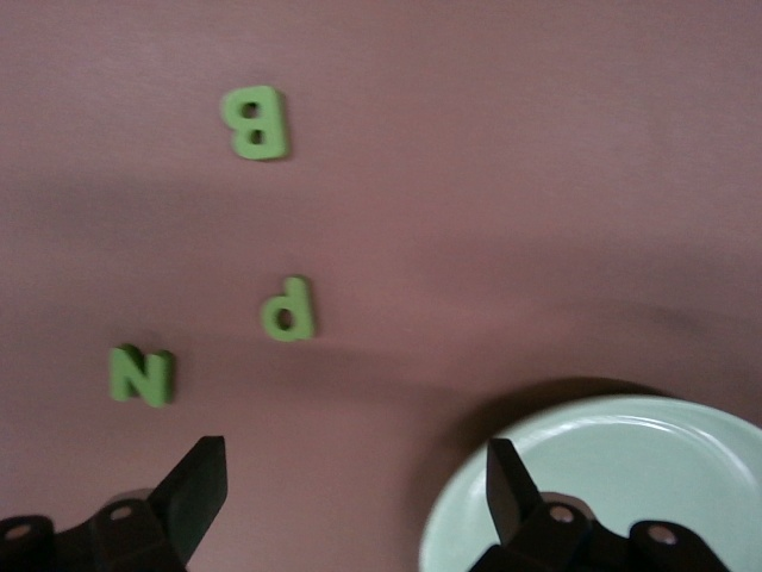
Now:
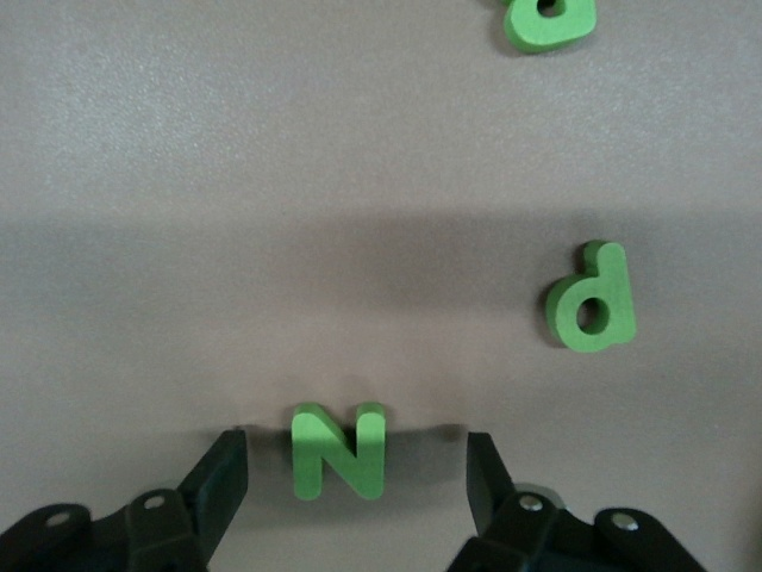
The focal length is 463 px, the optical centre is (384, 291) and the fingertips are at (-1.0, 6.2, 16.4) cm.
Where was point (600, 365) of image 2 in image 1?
[290, 349]
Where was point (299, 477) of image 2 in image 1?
[115, 387]
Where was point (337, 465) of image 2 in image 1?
[137, 384]
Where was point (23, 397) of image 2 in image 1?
out of view
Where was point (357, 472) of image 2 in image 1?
[149, 389]
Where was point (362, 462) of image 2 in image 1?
[152, 383]
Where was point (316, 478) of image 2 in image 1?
[124, 389]
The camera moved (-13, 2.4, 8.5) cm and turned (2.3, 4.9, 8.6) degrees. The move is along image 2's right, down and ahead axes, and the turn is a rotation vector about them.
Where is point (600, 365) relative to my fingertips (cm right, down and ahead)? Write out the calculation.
In image 1: (290, 349)
Lens distortion: small
Without the rotation = (290, 349) rotated by (-2.3, -4.9, -8.6) degrees = (259, 386)
Parallax in x = 259 - 600 = -341 px
Pixels from centre = 259 - 384 = -125 px
Depth = (focal length * move right - pixels from centre * move ahead) / parallax = (463 * (-13) - (-125) * 8.5) / (-341) = (-6019 - (-1062.5)) / (-341) = -4956.5 / (-341) = 14.5 cm
Right of the camera = (x - centre x) * depth / focal length = (600 - 384) * 14.5 / 463 = 6.8 cm
Down from the camera = (y - centre y) * depth / focal length = (365 - 291) * 14.5 / 463 = 2.3 cm
Offset = (right, down, depth) - fingertips = (6.8, 2.3, 14.5) - (-1.0, 6.2, 16.4) = (7.8, -3.9, -1.9) cm
Between the fingers? no
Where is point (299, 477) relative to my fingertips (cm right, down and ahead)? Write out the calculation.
In image 1: (115, 387)
Lens distortion: small
Without the rotation = (115, 387) rotated by (-2.3, -4.9, -8.6) degrees = (76, 457)
Parallax in x = 76 - 299 = -223 px
Pixels from centre = 76 - 384 = -308 px
Depth = (focal length * move right - pixels from centre * move ahead) / parallax = (463 * (-13) - (-308) * 8.5) / (-223) = (-6019 - (-2618)) / (-223) = -3401 / (-223) = 15.3 cm
Right of the camera = (x - centre x) * depth / focal length = (299 - 384) * 15.3 / 463 = -2.8 cm
Down from the camera = (y - centre y) * depth / focal length = (477 - 291) * 15.3 / 463 = 6.1 cm
Offset = (right, down, depth) - fingertips = (-2.8, 6.1, 15.3) - (-1.0, 6.2, 16.4) = (-1.8, -0.1, -1.1) cm
Between the fingers? yes
